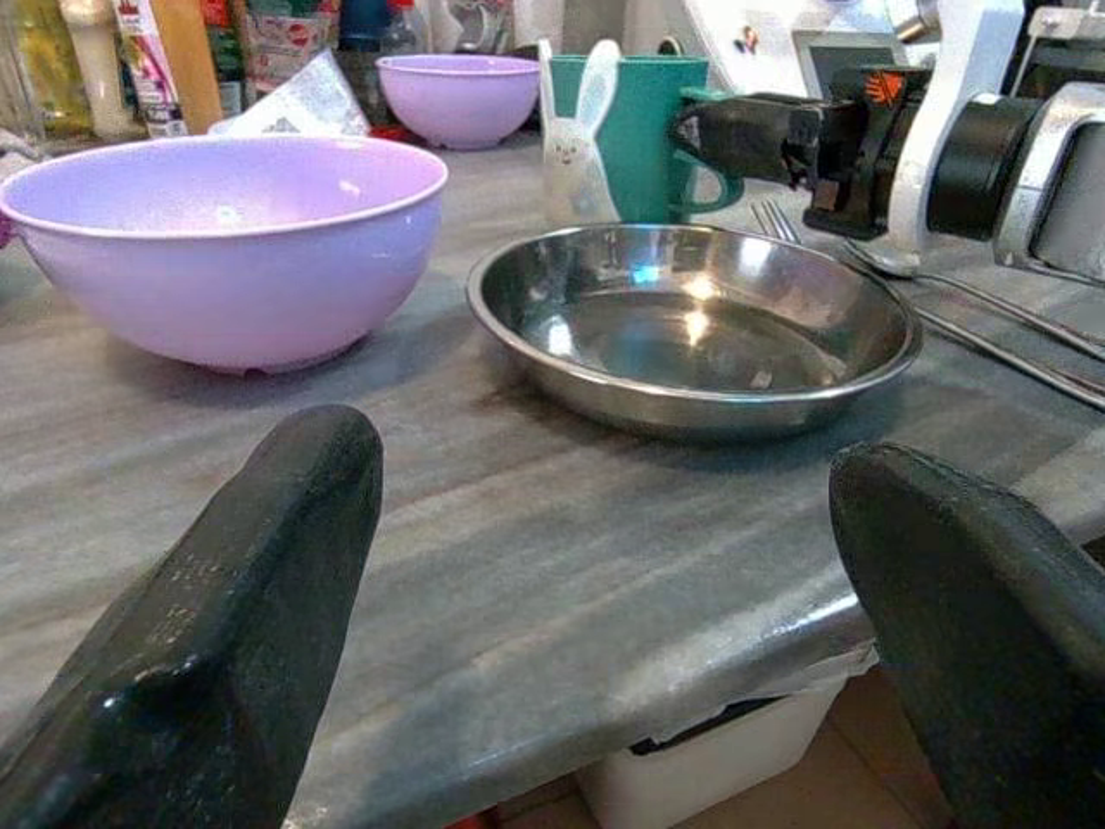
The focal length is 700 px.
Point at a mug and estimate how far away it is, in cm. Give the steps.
Position in the image: (650, 177)
Edges: (638, 57), (684, 216)
Apparent span = sqrt((684 - 638)^2 + (216 - 57)^2) = 166 px
True span ≈ 7.2 cm
Distance = focal length * true span / apparent span = 700 * 7.2 / 166 = 30.4 cm
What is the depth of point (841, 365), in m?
0.262
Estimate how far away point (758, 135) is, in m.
0.274
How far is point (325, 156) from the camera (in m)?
0.306
